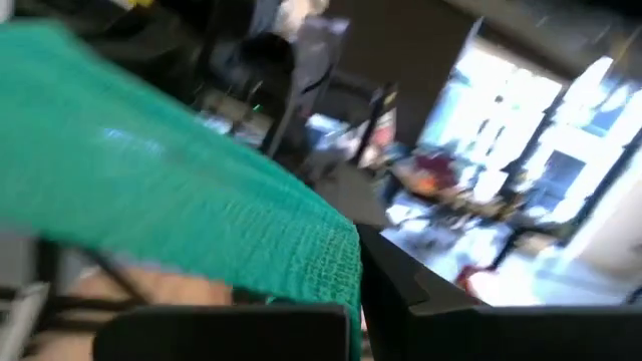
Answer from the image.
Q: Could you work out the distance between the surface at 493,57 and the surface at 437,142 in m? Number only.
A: 1.05
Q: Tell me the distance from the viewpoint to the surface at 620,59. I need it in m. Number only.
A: 3.44
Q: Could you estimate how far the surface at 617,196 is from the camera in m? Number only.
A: 3.77
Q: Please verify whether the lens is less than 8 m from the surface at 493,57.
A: yes
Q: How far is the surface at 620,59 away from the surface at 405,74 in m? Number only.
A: 2.34
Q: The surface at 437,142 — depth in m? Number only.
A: 3.73
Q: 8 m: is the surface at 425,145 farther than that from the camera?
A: no
